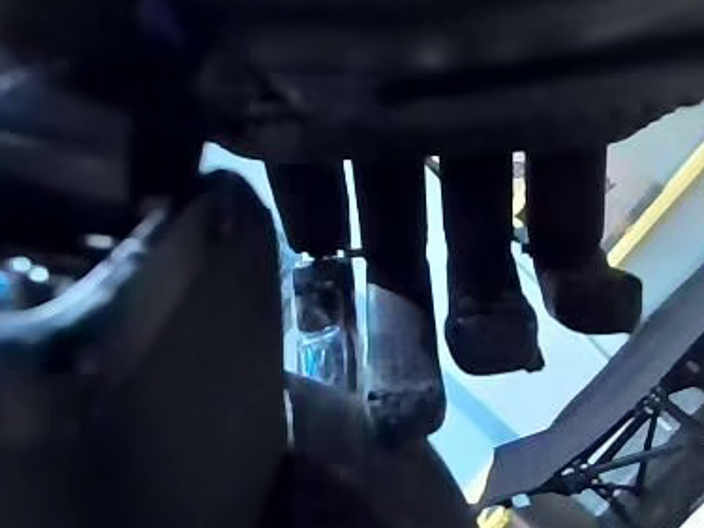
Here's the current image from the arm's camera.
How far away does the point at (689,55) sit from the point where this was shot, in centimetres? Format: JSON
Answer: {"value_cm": 5.8}
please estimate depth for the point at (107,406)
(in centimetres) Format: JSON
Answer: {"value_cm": 4.9}
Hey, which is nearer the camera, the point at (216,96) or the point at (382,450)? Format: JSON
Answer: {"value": "point at (216,96)"}
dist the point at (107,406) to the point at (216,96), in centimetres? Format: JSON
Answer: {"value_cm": 3.2}
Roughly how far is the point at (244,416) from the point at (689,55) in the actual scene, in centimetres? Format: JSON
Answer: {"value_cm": 6.2}
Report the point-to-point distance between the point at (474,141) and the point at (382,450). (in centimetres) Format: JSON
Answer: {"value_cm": 4.8}
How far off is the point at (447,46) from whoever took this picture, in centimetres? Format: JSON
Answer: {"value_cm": 5.5}
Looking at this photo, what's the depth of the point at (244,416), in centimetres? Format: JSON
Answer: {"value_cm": 6.6}
